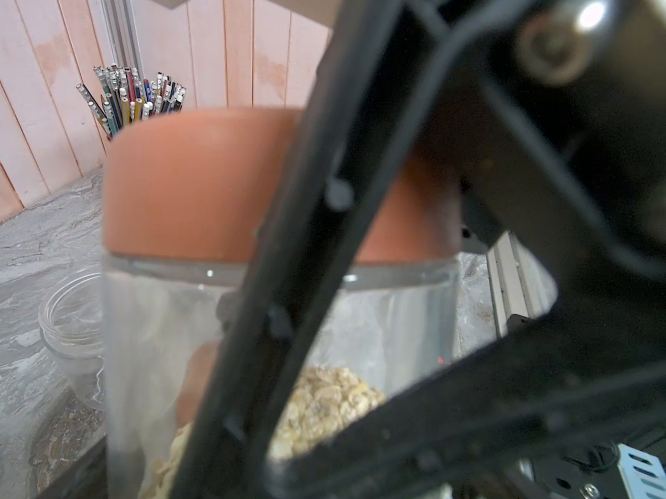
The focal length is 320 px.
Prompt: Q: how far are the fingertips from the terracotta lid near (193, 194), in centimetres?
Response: It's 7.6 centimeters.

